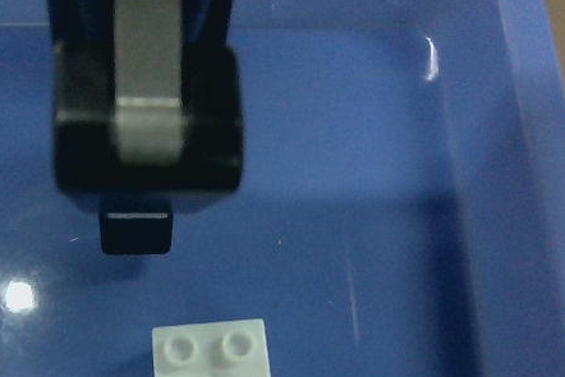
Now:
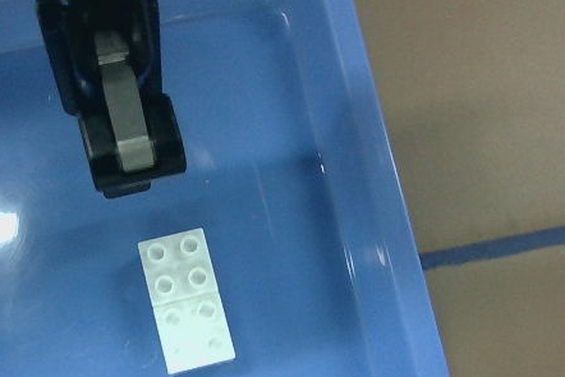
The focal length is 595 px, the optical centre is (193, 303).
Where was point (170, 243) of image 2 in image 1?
[206, 336]
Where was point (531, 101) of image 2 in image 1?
out of view
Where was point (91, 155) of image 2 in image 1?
moved
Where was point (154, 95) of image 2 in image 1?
moved
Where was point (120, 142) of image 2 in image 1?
moved
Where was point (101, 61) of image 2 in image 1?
moved
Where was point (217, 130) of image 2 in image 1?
[315, 186]
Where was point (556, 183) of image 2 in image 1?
out of view
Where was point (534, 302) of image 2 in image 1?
out of view
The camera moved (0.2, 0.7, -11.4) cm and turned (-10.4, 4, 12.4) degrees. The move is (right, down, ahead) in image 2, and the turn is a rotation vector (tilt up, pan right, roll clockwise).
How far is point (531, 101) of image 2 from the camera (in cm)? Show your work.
Match in image 1: out of view, so can't triangulate
Depth by eye ≈ 30.8 cm
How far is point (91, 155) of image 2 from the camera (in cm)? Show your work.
Match in image 1: it moved, so can't triangulate
Depth by eye ≈ 17.0 cm
